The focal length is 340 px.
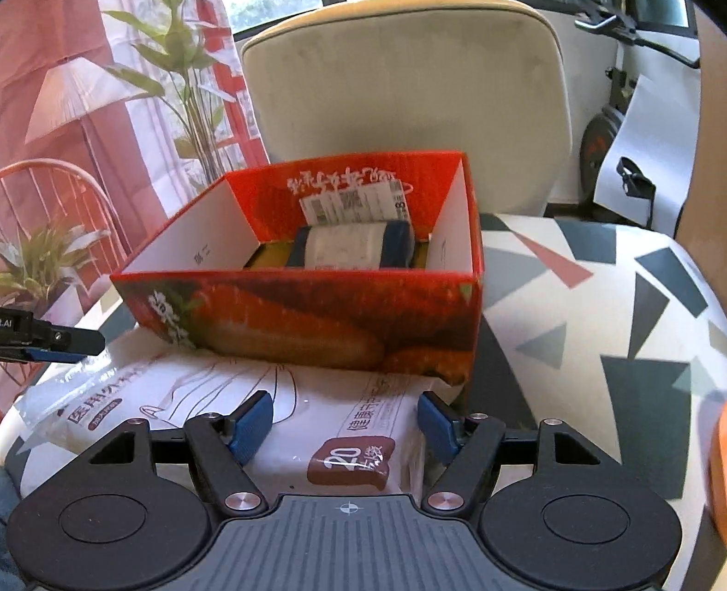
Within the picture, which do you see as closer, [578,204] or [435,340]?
[435,340]

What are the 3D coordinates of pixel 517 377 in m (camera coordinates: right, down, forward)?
(0.129, 0.066, 0.261)

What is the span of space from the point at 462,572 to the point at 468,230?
205 mm

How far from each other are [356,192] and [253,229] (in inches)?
6.30

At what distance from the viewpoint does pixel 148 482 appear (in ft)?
0.17

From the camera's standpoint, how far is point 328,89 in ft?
1.22

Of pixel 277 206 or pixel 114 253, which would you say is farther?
pixel 114 253

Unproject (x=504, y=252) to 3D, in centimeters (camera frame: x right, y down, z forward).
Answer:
(17.5, -5.5, 40.1)

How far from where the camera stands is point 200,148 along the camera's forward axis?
2.225ft

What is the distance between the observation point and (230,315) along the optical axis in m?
0.23

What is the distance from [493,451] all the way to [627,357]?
10.99 inches

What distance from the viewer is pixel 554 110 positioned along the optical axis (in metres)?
0.35

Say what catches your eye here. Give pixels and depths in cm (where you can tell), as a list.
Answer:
- red cardboard box (315, 319): 21.6 cm
- white label (352, 246): 35.3 cm
- leafy plant (186, 66): 57.5 cm
- white plastic-wrapped pack (213, 403)

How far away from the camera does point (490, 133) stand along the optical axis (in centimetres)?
38.6

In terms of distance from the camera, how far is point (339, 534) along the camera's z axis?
4.6cm

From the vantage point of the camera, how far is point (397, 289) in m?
0.19

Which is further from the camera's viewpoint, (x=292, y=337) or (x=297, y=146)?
(x=297, y=146)

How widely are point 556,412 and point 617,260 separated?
262 millimetres
